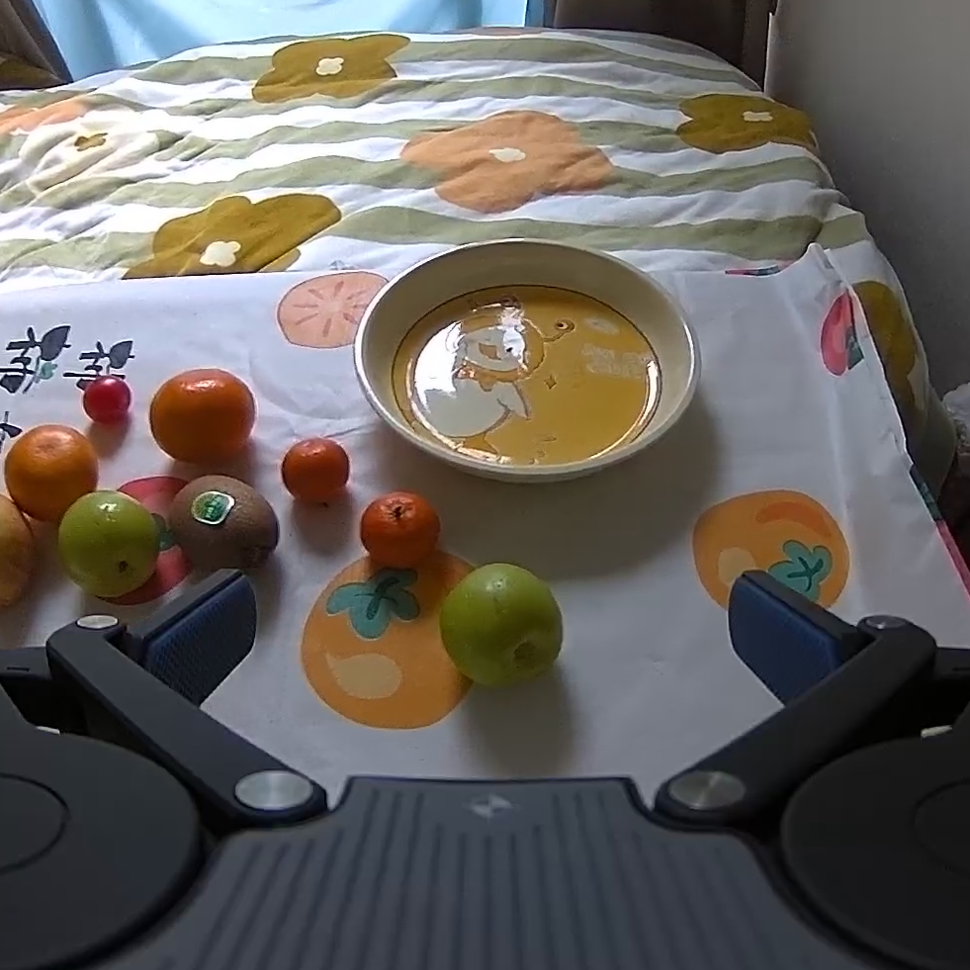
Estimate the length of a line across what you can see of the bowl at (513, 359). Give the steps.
Actual size ≈ 19.6 cm
Edges: (355, 360), (698, 360)
Apparent size = 698 − 355 = 343 px
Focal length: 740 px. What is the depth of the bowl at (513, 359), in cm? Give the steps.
Depth = focal length × actual size ÷ apparent size = 740 × 19.6 ÷ 343 = 42.3 cm
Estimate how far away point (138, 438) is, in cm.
41.6
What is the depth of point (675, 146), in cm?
101.3
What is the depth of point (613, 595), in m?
0.347
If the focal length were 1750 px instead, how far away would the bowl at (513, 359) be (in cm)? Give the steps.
Depth = focal length × actual size ÷ apparent size = 1750 × 19.6 ÷ 343 = 100.0 cm
